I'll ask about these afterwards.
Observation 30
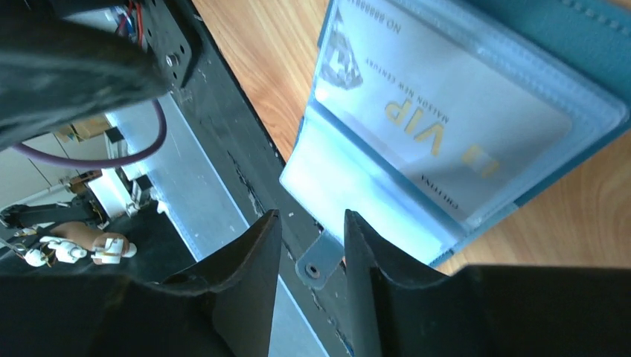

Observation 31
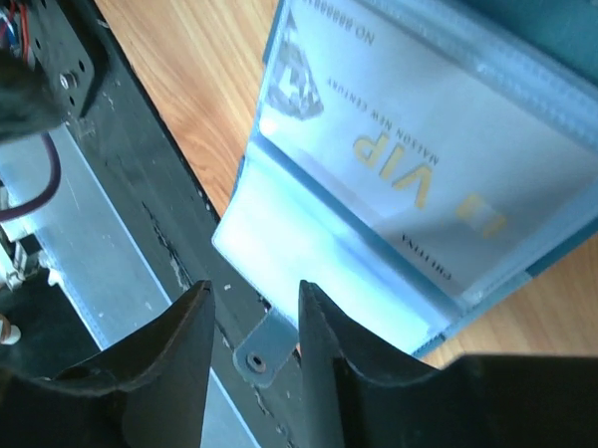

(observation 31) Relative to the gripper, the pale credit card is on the right.
